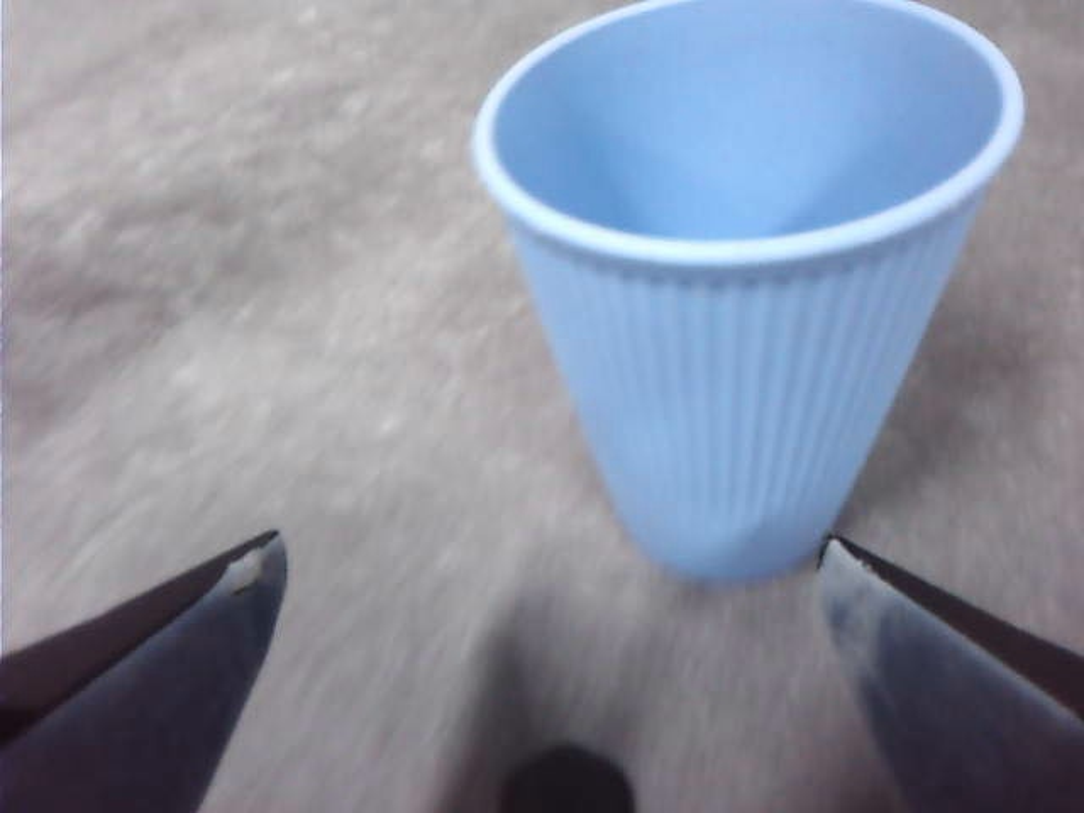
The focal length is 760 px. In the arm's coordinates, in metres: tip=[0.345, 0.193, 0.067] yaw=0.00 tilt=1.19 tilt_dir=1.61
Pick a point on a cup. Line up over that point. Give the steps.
Cup: at (746, 288)
Going straight down, the gripper lands at: (578, 694)
Error right in the image ≈ 0.030 m
Error up in the image ≈ 0.006 m
Image right, in the arm's axes = (cos(yaw), sin(yaw)) = (cos(0.00), sin(0.00)) = (1.000, 0.000)
Image up, in the arm's axes = (-sin(yaw), cos(yaw)) = (0.000, 1.000)
Move = error right × image right + error up × image up = 0.030 × (1.000, 0.000) + 0.006 × (0.000, 1.000) = (0.030, 0.006) m
New position = tip + move = (0.345, 0.193) + (0.030, 0.006) = (0.375, 0.199) m
Length of the move = √(0.030² + 0.006²) = 0.031 m
Lined up to begin with (within 0.02 m)? 0.031 ≥ 0.02, so no
